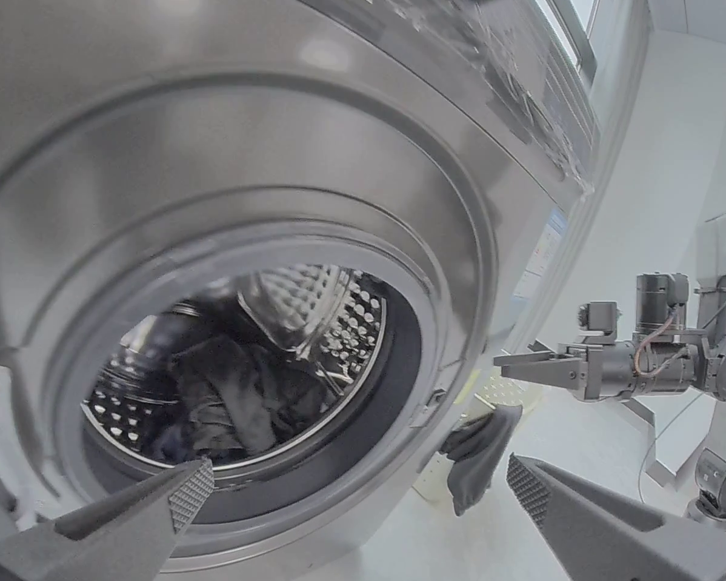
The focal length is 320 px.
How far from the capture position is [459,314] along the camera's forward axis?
0.293 meters

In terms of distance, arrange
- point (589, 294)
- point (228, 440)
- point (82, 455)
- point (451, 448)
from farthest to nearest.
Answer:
point (589, 294) > point (451, 448) > point (228, 440) > point (82, 455)

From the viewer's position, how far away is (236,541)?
0.269 meters

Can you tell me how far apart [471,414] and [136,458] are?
620mm

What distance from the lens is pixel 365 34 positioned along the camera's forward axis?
117 mm

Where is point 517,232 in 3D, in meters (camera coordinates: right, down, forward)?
(0.142, -0.054, 0.271)

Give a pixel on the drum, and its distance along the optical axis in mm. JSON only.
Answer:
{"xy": [258, 374], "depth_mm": 404}

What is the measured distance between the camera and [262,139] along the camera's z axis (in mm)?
127

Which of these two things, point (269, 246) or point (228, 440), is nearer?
point (269, 246)

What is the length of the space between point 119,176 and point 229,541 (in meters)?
0.358

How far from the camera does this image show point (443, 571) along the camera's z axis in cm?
53.7

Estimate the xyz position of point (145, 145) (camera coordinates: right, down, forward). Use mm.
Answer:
(-84, -57, 100)

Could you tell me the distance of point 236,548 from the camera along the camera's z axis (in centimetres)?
27.7

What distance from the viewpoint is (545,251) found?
0.327 meters

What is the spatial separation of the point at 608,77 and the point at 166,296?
2.402 metres

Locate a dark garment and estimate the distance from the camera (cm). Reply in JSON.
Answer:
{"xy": [478, 451], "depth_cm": 59.4}

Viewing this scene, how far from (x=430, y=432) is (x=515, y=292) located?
0.208m

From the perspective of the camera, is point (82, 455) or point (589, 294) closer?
point (82, 455)

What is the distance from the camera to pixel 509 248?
0.277 metres
